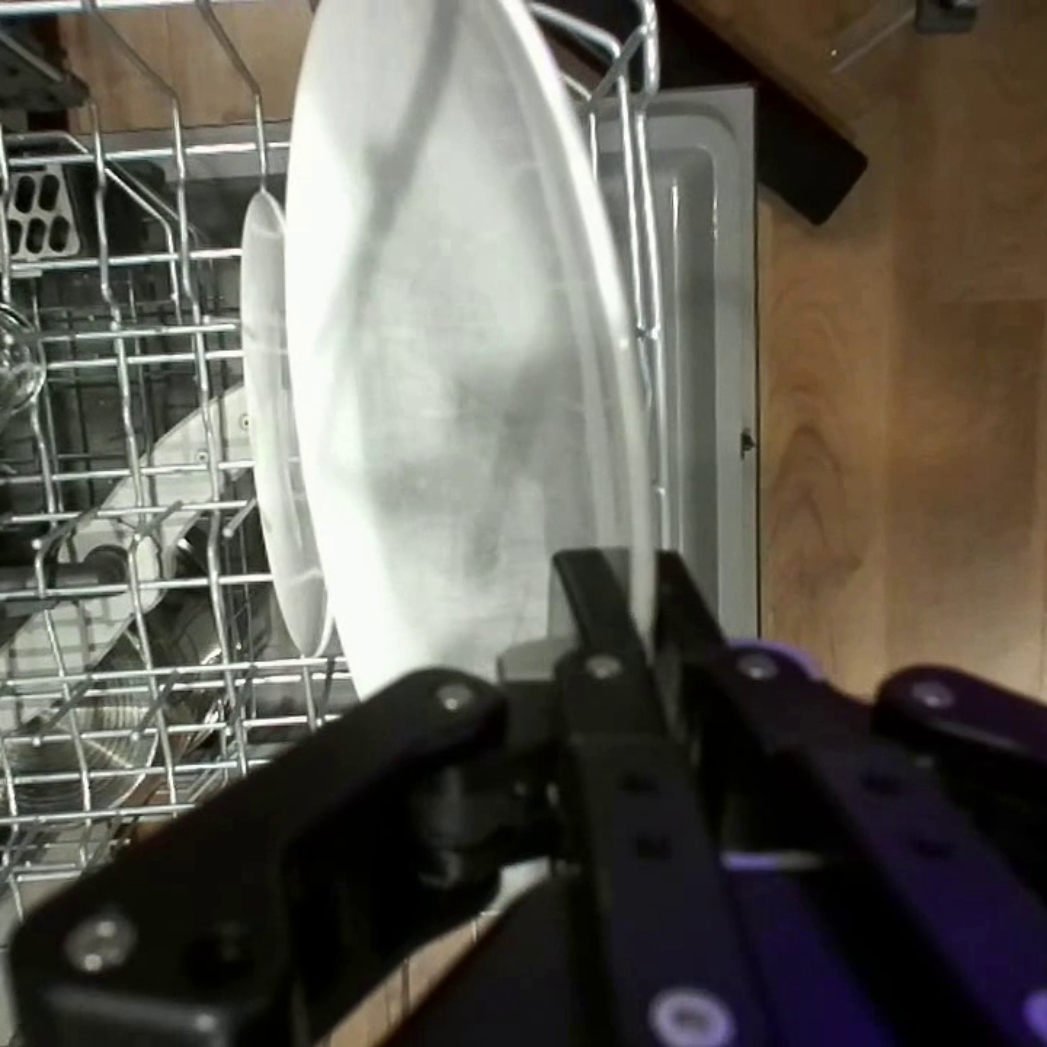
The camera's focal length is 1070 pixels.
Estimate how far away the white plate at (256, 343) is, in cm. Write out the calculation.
Actual span: about 20.2 cm
Edge pixels: (251, 201), (303, 651)
Apparent span = sqrt((303 - 251)^2 + (651 - 201)^2) = 453 px
Distance from the camera = focal length * actual span / apparent span = 1070 * 20.2 / 453 = 47.7 cm
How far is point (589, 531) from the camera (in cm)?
17.4
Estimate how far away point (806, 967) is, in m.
0.08
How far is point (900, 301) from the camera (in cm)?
111.1
